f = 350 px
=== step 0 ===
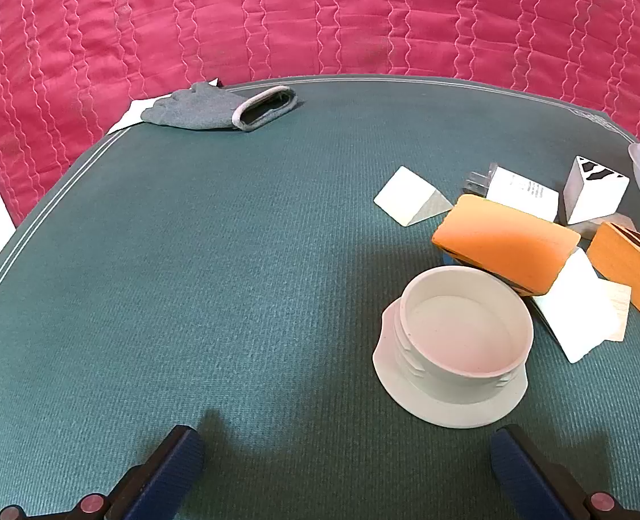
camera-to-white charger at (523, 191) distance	0.174 m
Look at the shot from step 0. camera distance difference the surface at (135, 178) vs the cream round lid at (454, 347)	0.161 m
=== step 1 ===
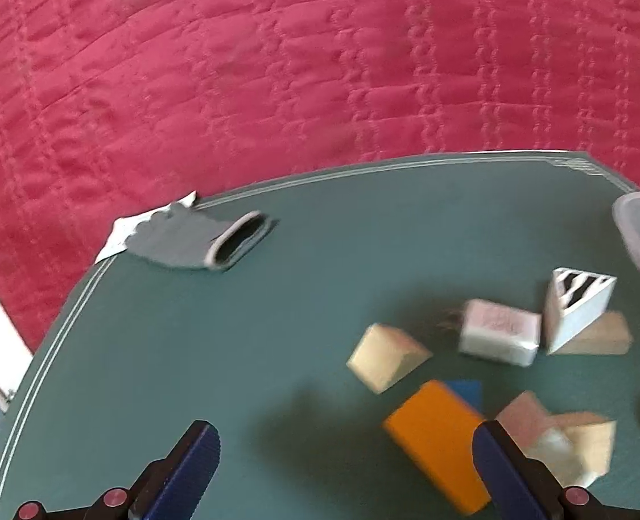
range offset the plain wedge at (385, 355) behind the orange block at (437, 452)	0.065 m
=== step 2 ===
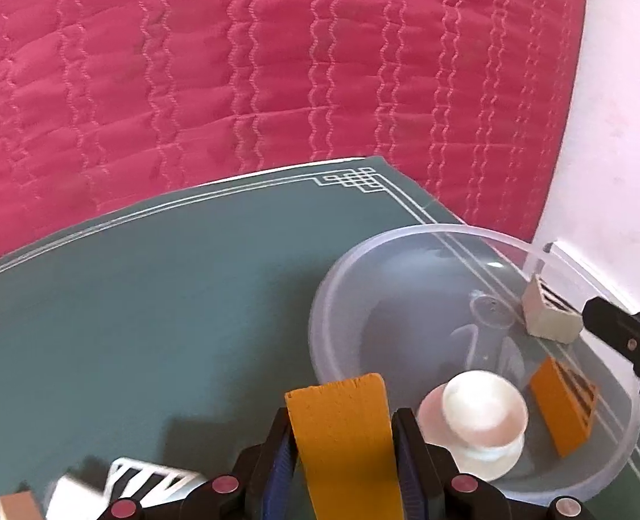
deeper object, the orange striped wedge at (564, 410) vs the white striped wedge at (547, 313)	the white striped wedge
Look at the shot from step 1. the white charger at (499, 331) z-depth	0.168 m
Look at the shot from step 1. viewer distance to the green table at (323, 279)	0.273 m
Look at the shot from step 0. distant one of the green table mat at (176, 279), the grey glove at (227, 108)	the grey glove
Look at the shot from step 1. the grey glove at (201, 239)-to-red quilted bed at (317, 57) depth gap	0.085 m
